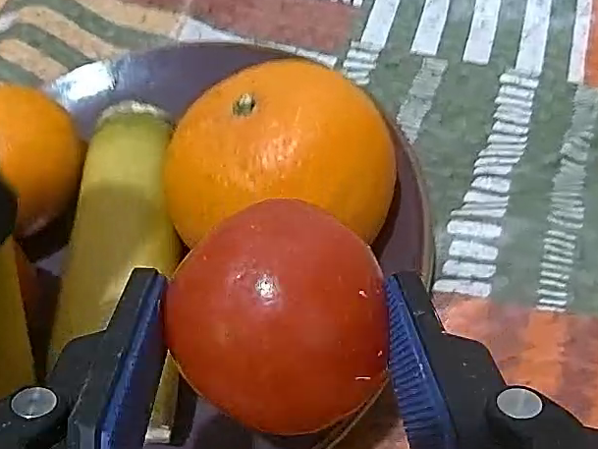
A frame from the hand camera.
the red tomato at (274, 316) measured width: 4.3 centimeters
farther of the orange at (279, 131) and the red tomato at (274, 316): The orange
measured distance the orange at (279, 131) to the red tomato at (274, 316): 6.7 centimeters
